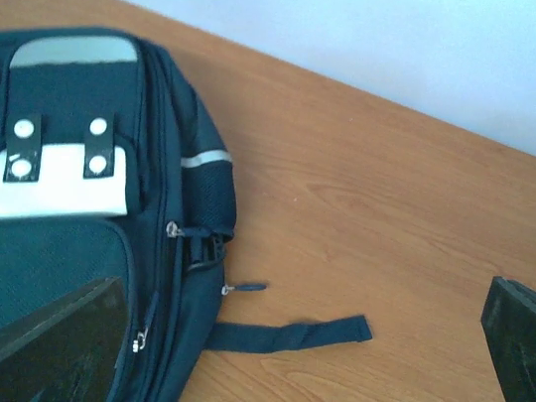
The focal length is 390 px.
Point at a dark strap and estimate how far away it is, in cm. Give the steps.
Location: (236, 337)
Endpoints: (207, 339), (371, 331)
Apparent size = sqrt((371 - 207)^2 + (339 - 331)^2) = 164 px
Physical size: about 15.7 cm
Depth = focal length * physical size / apparent size = 390 * 15.7 / 164 = 37.3 cm
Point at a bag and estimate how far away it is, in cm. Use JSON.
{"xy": [71, 88], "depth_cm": 34.7}
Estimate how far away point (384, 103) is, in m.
0.585
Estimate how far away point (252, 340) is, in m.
0.358
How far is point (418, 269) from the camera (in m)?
0.435
